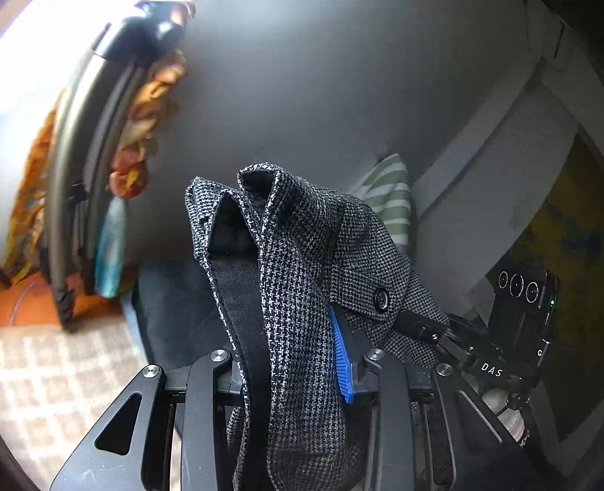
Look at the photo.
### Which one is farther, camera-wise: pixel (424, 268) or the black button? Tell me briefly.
Pixel (424, 268), I'd say.

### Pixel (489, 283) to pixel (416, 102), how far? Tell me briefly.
Just about 111.6 centimeters.

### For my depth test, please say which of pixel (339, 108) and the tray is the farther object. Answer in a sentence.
The camera can't see the tray from here.

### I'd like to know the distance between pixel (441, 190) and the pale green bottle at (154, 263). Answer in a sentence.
I can't find the pale green bottle in this picture.

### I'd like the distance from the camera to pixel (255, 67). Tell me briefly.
16.9 centimeters or so.

